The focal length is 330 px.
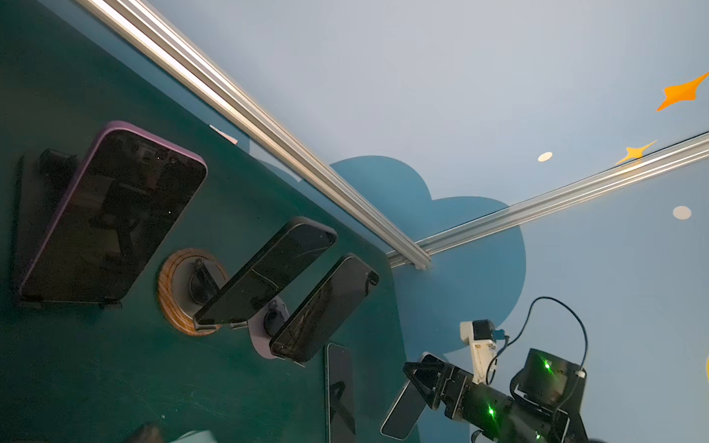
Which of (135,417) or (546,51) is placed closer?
(135,417)

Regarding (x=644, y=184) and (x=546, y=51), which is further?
(x=644, y=184)

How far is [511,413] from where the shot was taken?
0.44 metres

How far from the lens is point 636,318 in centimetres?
67.2

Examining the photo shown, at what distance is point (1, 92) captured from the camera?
26.4 cm

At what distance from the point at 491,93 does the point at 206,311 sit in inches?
19.05

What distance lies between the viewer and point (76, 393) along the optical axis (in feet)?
0.77

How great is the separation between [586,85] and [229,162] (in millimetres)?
547

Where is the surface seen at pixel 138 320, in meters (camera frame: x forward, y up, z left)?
(0.293, -0.087, 0.203)

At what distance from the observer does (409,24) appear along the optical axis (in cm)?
41.4

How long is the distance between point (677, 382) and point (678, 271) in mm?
188

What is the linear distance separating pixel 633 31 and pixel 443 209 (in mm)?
414

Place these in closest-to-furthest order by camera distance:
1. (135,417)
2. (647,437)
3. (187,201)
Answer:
(187,201) < (135,417) < (647,437)

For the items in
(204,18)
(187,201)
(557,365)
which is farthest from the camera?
(557,365)

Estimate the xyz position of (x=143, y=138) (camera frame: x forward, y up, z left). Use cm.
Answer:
(19.6, 4.6, 12.9)

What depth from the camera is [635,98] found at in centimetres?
58.7

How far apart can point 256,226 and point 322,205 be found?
211mm

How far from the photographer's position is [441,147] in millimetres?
609

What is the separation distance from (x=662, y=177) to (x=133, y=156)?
93.3 cm

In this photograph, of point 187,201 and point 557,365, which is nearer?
point 187,201

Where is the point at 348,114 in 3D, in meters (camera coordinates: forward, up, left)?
(0.514, 0.149, 0.011)

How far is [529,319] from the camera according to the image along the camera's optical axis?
754mm

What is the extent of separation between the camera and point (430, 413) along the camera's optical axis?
2.433 feet
